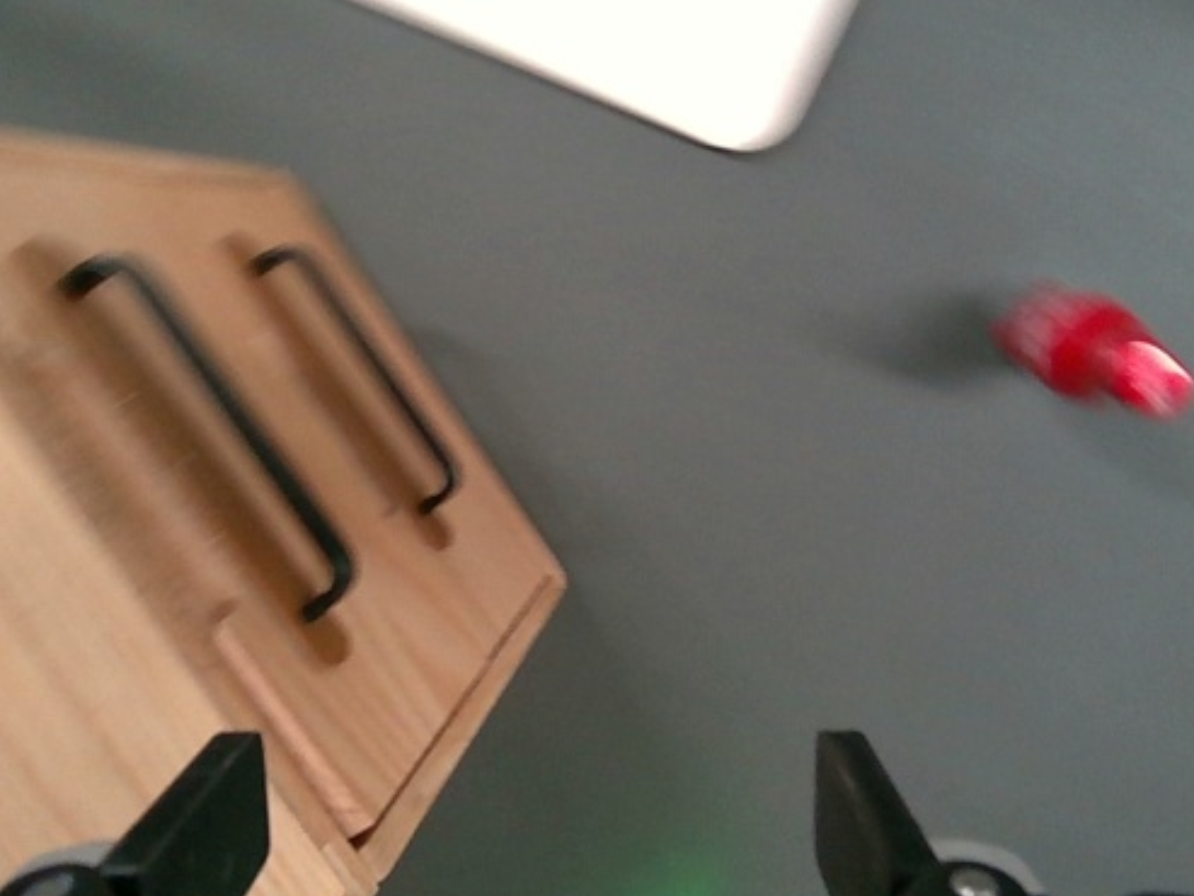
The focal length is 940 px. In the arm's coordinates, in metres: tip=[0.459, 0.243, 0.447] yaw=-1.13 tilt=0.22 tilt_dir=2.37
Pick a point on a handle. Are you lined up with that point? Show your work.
Handle: pixel (98, 270)
Going straight down, the gripper lands at: (723, 365)
Gap right in the picture ≈ -0.226 m
Gap up in the picture ≈ 0.074 m
Picture right, in the arm's axes = (cos(yaw), sin(yaw)) = (cos(-1.13), sin(-1.13)) = (0.427, -0.904)
Picture up, in the arm's axes = (-sin(yaw), cos(yaw)) = (0.904, 0.427)
Move = gap right × picture right + gap up × picture up = -0.226 × (0.427, -0.904) + 0.074 × (0.904, 0.427) = (-0.030, 0.236) m
Target = tip + move = (0.459, 0.243) + (-0.030, 0.236) = (0.429, 0.479) m
Distance to move = √((-0.030)² + 0.236²) = 0.238 m
Lined up (within 0.02 m)? 0.238 ≥ 0.02, so no
